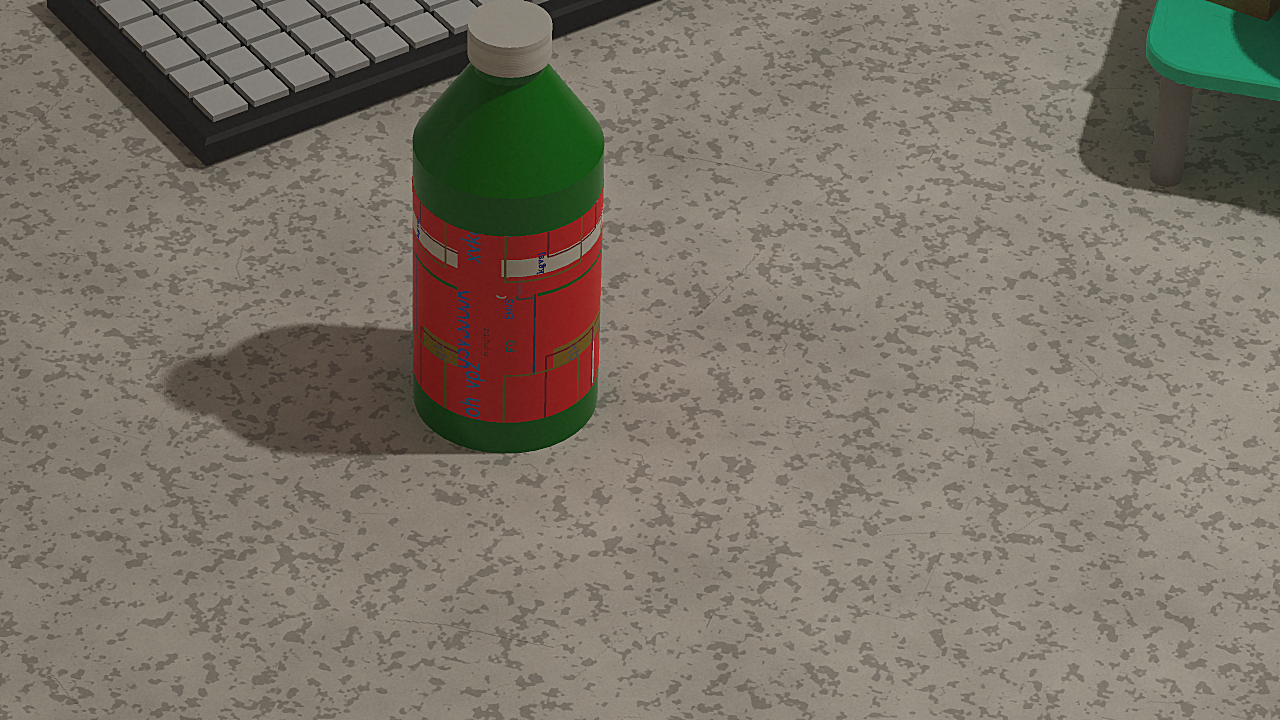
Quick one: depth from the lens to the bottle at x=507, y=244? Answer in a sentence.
The camera is 1.72 meters from the bottle at x=507, y=244.
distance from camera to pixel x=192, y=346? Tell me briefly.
1.82 meters, roughly.
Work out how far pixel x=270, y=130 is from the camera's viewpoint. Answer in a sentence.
It's about 1.92 meters away.
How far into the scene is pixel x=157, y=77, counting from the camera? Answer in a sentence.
The depth is 1.93 meters.
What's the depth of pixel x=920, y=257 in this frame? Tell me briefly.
1.88 meters.
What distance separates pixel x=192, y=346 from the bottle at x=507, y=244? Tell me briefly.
Around 0.17 meters, point to point.
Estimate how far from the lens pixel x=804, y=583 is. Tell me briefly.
Close to 1.73 meters.
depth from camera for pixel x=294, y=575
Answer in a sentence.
Its depth is about 1.72 meters.
